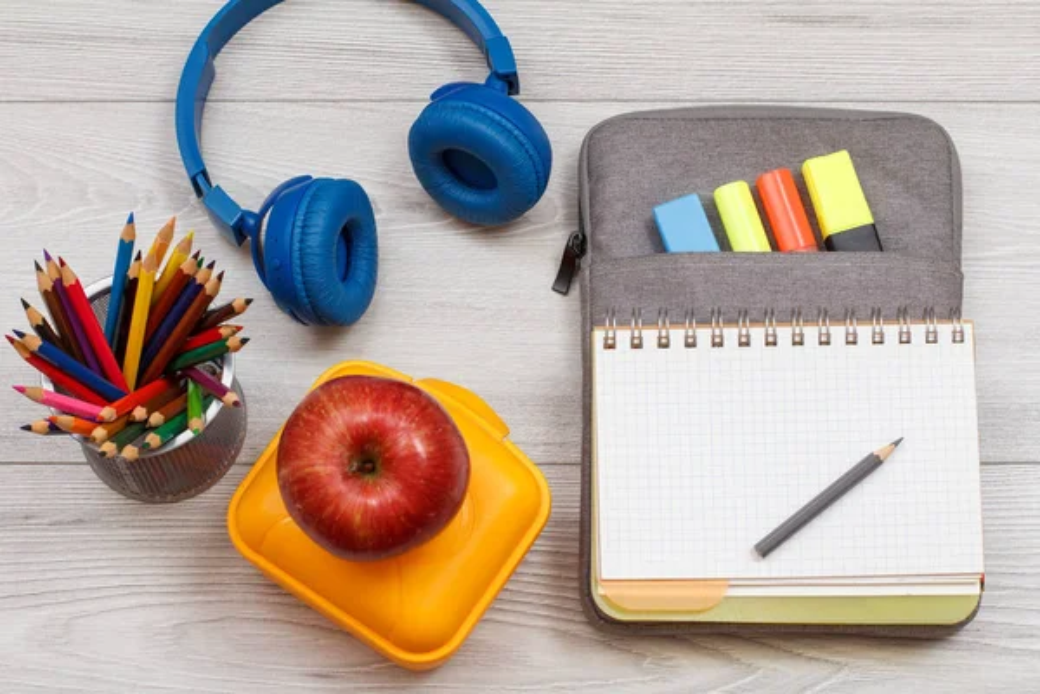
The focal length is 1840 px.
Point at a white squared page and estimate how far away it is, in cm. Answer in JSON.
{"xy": [784, 453], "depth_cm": 94.2}
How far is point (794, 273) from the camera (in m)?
0.962
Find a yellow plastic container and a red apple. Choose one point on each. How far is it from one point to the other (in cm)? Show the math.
Yellow plastic container: pixel (425, 573), depth ≈ 90.9 cm
Red apple: pixel (371, 467), depth ≈ 85.5 cm
Offset across the image ≈ 6.0 cm
Depth offset = 90.9 - 85.5 = 5.4 cm
Total distance = √(offset across the image² + depth offset²) = √(6.0² + 5.4²) = 8.1 cm
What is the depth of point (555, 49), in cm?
104.5
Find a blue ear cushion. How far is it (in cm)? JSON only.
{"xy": [323, 252], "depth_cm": 92.9}
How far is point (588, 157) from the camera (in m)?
1.009
